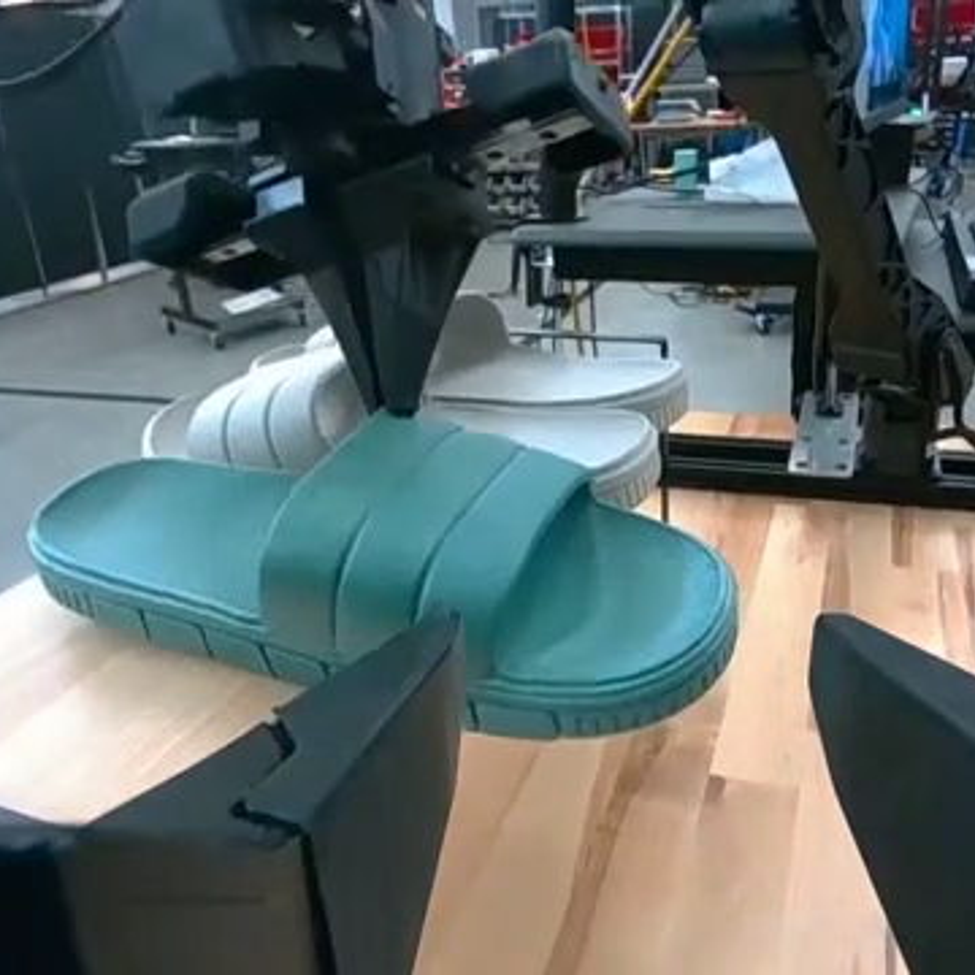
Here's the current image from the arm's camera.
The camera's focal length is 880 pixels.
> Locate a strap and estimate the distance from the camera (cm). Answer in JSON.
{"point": [410, 445], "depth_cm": 28.7}
